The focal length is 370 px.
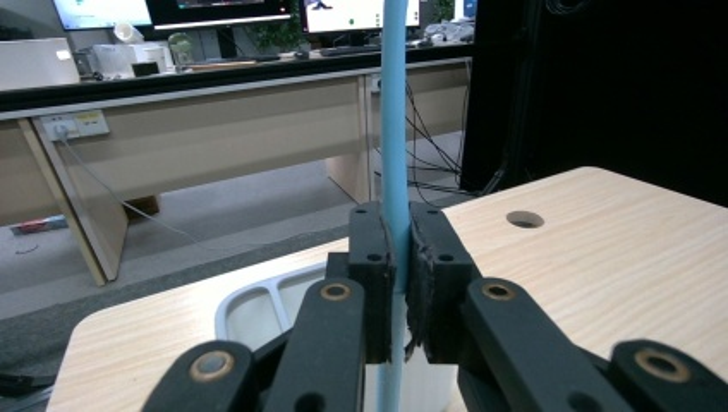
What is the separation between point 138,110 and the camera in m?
1.286

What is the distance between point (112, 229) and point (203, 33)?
106.5cm

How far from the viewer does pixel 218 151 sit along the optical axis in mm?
1471

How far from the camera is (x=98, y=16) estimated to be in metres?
2.359

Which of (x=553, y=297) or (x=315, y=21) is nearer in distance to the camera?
(x=553, y=297)

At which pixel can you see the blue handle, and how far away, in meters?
[395,129], 0.096 meters

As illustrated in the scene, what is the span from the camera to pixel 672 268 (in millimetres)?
411

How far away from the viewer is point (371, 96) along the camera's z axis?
5.429 ft

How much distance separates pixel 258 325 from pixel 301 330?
20.6cm

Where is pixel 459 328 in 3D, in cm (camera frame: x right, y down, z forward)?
(2.1, 2.7, 8.1)

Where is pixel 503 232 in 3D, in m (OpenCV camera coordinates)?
(0.185, 0.035, 0.494)

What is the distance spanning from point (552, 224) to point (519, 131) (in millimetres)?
1043

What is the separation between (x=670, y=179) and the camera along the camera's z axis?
1017 mm

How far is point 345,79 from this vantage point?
5.184 feet

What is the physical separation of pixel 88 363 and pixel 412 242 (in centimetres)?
38.4

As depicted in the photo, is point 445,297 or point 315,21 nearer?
point 445,297

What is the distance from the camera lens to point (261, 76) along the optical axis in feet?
3.191

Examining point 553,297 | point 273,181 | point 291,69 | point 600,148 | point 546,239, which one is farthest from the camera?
point 273,181
